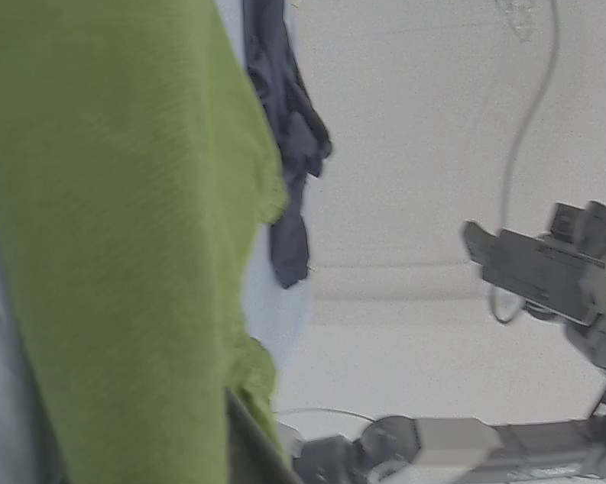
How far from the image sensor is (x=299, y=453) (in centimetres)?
46.6

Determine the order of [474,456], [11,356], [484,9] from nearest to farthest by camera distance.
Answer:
[11,356] < [474,456] < [484,9]

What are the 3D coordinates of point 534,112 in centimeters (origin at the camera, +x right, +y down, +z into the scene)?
(54.0, -26.6, 85.4)

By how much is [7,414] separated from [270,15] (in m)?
0.50

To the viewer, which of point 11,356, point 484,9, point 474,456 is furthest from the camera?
point 484,9

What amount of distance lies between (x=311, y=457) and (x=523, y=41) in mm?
942

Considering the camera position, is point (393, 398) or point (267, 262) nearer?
point (267, 262)

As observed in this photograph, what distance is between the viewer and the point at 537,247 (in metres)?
0.34

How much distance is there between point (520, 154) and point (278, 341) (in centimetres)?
67.3

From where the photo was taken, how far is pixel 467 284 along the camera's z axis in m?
0.90

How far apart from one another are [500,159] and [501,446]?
0.62 metres

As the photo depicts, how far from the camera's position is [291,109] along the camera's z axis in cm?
49.0

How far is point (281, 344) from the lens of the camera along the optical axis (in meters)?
0.63

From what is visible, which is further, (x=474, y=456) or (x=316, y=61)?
(x=316, y=61)

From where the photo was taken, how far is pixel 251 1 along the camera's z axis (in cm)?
44.2

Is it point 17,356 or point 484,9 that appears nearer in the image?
point 17,356

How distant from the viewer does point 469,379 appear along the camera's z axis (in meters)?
0.91

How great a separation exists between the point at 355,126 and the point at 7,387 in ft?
2.91

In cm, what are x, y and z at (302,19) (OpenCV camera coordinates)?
(2.3, -54.4, 90.2)

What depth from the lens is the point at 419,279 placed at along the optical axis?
91.6 centimetres

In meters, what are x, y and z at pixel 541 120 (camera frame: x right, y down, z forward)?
(0.554, -0.249, 0.853)

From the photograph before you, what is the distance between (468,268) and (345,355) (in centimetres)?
33.5

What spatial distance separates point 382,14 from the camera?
877 millimetres
